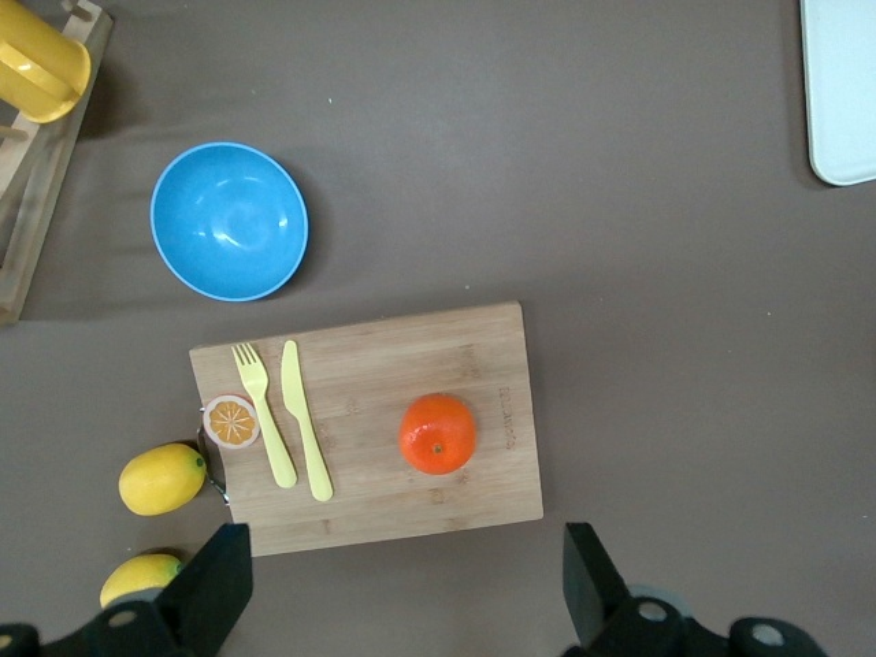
Measure the gap from the fingertips to the wooden cutting board at column 397, row 500. Use mm. Return JSON.
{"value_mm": 414}
Along the approach direction, how far is the orange at column 438, row 434 past the fingertips in mm? Return JSON.
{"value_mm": 316}
Need the left-right offset of the orange at column 438, row 434 wrt the fingertips. Use mm. Return JSON. Count right as positive.
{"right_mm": 6}
